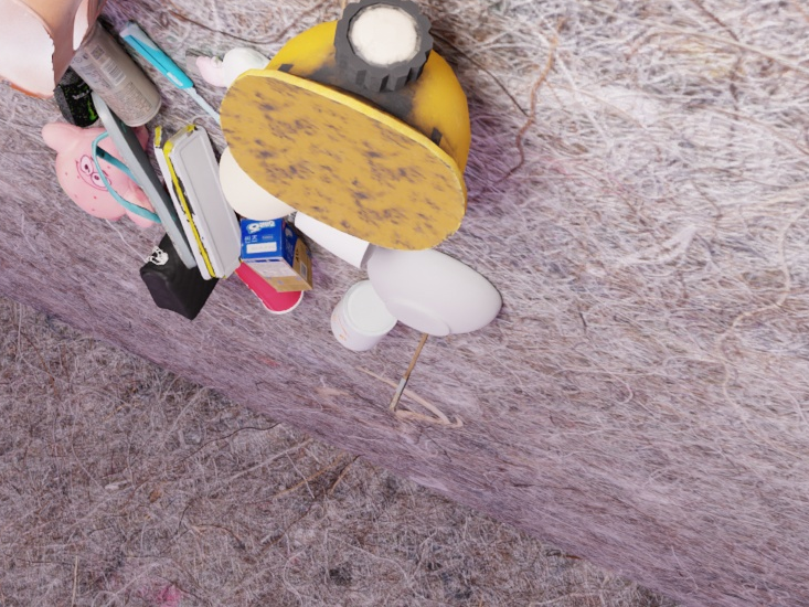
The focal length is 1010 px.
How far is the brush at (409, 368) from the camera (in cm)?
142.0
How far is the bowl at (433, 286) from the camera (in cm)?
126.1
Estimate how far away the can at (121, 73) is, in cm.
109.0
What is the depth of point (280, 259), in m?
1.307
